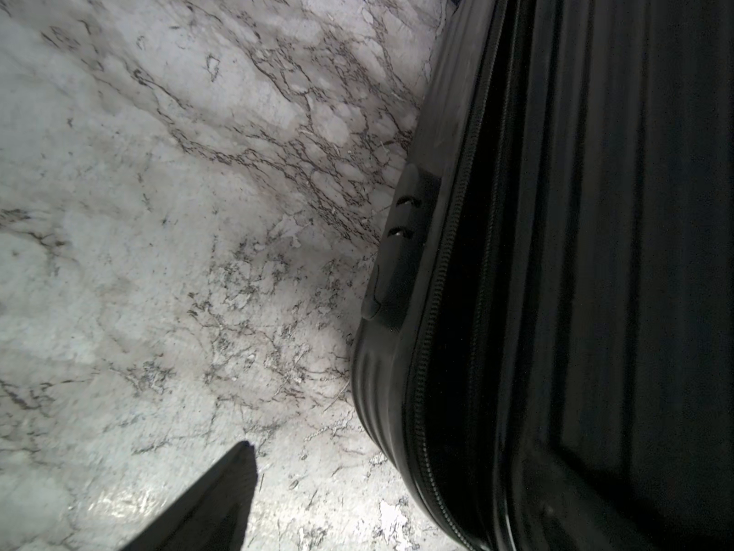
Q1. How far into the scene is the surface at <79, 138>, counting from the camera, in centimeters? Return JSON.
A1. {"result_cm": 17.9}

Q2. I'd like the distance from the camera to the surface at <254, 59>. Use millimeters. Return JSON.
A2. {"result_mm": 216}

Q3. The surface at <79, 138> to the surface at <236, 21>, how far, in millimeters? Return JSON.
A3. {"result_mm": 119}

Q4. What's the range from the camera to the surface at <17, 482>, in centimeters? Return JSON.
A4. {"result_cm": 15.5}

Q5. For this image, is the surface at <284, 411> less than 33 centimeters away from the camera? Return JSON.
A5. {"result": true}

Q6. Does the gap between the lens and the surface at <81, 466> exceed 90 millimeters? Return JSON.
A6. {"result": true}

